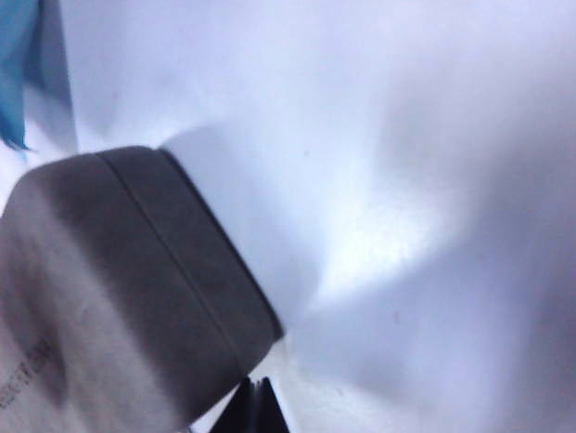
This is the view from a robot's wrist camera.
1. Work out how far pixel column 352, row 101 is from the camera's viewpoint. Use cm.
7.5 cm.
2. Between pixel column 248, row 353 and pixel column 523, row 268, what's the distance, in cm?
5.8 cm.
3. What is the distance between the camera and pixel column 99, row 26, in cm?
11.3 cm.
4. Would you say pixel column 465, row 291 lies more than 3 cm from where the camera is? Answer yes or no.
Yes.
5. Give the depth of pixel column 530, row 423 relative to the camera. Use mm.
74 mm.
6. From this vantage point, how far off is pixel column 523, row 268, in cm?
6.6 cm.
